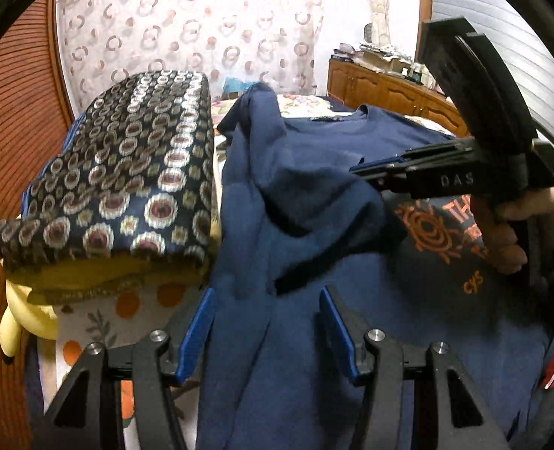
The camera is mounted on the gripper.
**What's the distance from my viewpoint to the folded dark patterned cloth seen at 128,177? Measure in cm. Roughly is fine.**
11

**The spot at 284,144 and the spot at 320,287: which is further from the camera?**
spot at 284,144

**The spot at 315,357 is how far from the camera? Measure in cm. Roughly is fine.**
11

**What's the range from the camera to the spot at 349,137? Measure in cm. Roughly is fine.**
28

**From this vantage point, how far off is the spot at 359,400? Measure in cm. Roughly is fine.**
9

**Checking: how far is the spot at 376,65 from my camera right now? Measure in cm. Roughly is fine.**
136

